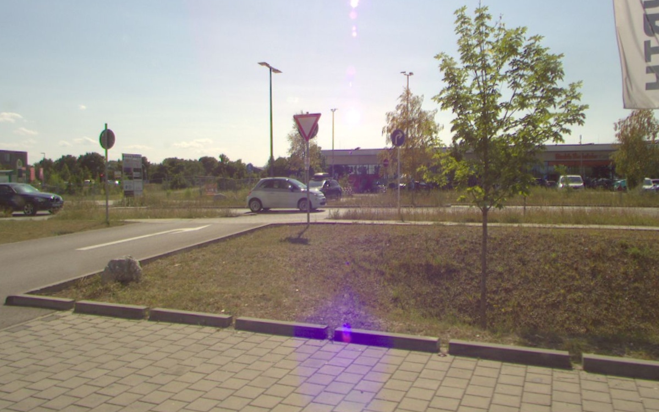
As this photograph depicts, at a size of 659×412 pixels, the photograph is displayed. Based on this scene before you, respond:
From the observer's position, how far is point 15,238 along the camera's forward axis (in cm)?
1306

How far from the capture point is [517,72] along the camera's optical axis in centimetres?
795

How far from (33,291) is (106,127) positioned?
33.8 ft

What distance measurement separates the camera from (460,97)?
883 cm

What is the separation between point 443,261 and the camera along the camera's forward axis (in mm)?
11606

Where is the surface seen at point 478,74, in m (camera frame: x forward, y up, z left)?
(8.66, 2.05, -2.42)

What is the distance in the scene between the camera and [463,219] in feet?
54.0

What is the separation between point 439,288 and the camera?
10975 millimetres

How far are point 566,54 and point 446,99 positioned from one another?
6.65 feet

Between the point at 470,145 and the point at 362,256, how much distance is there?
13.4ft

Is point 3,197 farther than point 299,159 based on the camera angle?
No

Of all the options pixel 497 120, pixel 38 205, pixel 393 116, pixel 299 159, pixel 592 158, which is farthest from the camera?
pixel 592 158

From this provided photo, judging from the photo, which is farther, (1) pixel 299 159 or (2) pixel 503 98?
(1) pixel 299 159

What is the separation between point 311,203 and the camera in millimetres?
24187

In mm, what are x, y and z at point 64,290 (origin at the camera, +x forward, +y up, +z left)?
(7480, -1105, 3599)

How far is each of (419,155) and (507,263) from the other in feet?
91.4

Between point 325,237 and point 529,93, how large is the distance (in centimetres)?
555

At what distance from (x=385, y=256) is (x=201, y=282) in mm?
4981

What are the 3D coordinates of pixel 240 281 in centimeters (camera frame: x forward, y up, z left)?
(802, -106, 131)

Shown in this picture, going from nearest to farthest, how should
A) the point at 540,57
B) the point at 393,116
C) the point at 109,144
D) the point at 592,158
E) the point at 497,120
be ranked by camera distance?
the point at 540,57, the point at 497,120, the point at 109,144, the point at 393,116, the point at 592,158

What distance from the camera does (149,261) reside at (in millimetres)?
9398

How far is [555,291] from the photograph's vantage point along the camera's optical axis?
10.4 metres

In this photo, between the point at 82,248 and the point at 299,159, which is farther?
the point at 299,159
